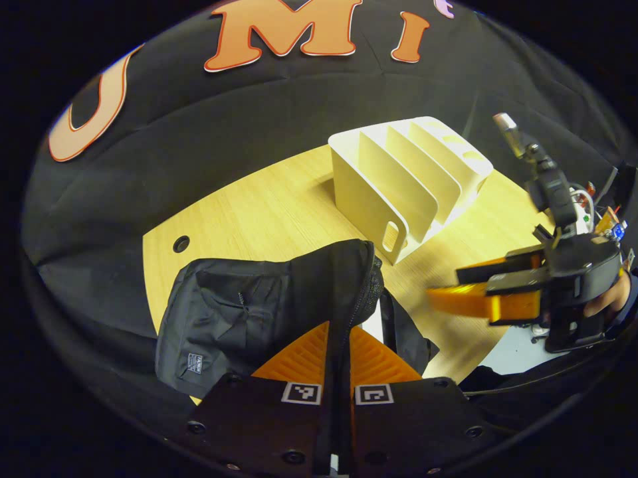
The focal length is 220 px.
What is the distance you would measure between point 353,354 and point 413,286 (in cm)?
31.5

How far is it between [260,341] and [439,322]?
310 mm

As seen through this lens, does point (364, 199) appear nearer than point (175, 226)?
Yes

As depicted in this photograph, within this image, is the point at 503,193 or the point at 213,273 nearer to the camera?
the point at 213,273

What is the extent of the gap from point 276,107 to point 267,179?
0.242m

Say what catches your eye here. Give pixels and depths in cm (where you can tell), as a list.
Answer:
- wooden table [258, 212]: 51.9 cm
- bookshelf [411, 172]
- black schoolbag [232, 318]: 29.4 cm

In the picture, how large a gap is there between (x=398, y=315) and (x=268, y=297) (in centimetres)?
20.8

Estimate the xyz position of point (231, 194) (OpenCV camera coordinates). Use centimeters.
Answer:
(-25.8, -14.7, 57.5)

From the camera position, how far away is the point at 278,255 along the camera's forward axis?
1.438 ft

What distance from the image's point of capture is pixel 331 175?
57.8 cm

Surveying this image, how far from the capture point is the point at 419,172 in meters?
0.406

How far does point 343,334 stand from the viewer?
0.377ft

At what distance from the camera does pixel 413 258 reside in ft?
1.313

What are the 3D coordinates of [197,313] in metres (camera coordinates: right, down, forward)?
(-0.206, 0.139, 0.294)

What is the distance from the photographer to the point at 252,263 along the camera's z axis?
0.371 m

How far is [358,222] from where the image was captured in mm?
436

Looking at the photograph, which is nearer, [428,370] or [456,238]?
[428,370]

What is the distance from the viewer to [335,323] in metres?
0.127
